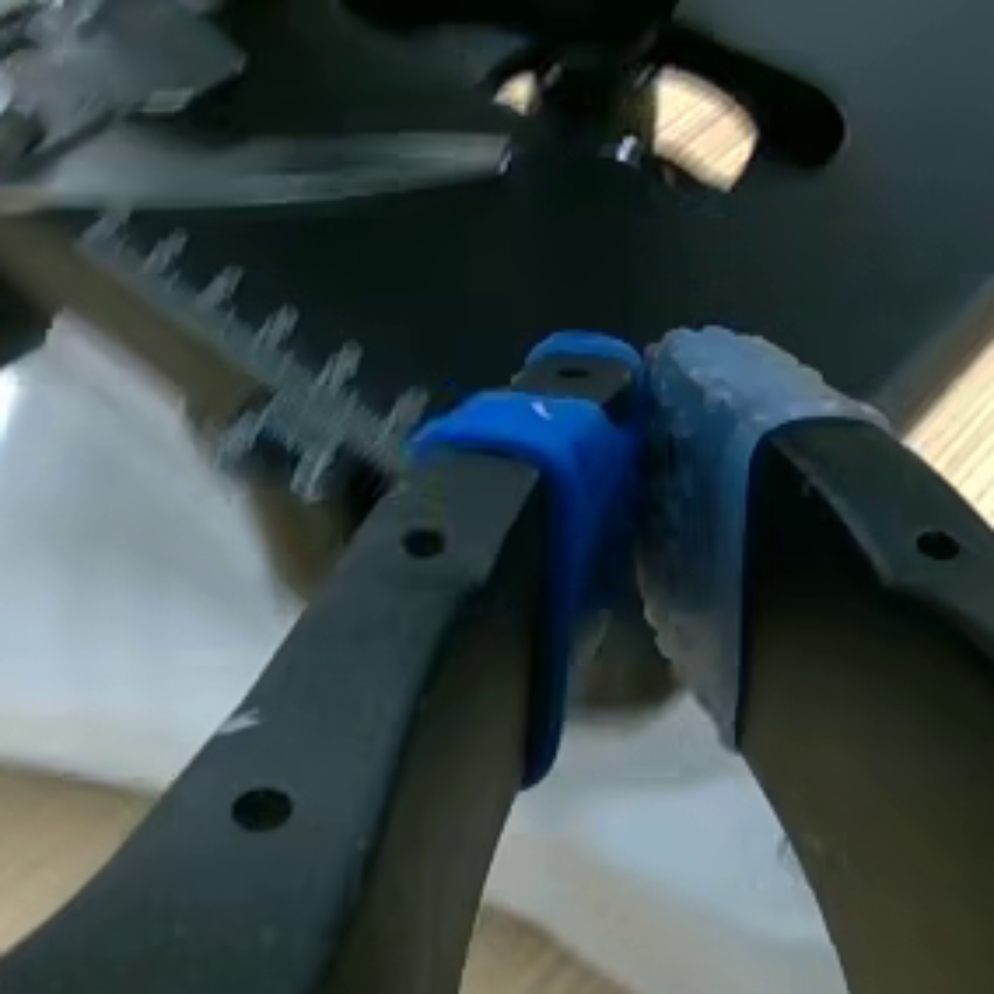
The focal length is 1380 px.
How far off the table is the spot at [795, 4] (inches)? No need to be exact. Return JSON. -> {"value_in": 7}
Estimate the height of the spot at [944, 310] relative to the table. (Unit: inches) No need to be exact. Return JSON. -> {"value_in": 7}
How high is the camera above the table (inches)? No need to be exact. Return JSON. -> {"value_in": 11}
